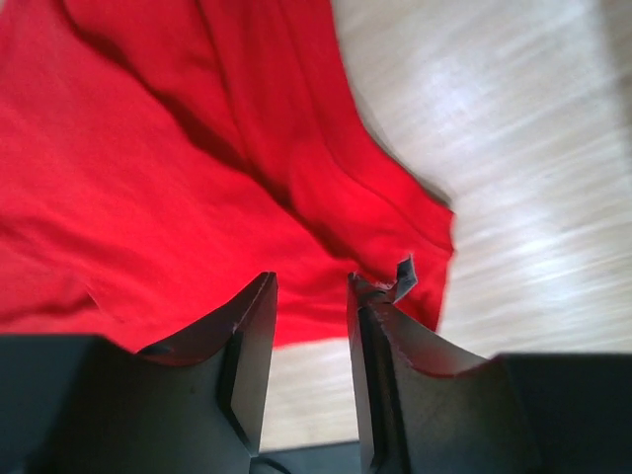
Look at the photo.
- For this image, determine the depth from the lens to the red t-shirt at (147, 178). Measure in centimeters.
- Around 22.5 cm.
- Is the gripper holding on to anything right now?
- No, there is nothing clearly held between its open fingers.
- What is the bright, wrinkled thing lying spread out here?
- It is a piece of red fabric, which looks like a garment such as a t-shirt.
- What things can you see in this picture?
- I can see a red piece of fabric on a pale wood-look surface, with two dark gripper fingers in front.
